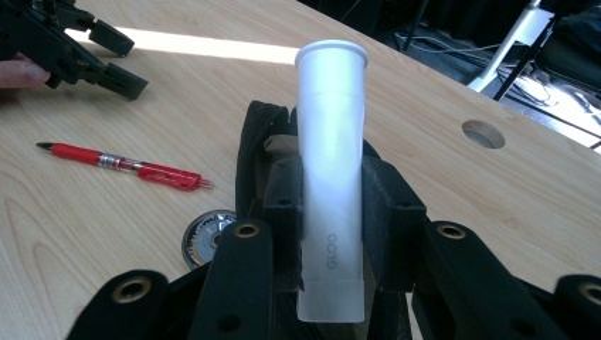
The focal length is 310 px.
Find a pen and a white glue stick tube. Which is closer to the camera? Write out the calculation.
Pen: pixel (121, 165), depth ~ 25.0 cm
White glue stick tube: pixel (332, 121), depth ~ 10.6 cm
Depths: 10.6 < 25.0
Closer: white glue stick tube
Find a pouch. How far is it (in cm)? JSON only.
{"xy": [254, 142], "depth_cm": 19.5}
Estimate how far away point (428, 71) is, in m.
0.44
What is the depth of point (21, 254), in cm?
20.2
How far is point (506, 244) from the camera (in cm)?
25.8
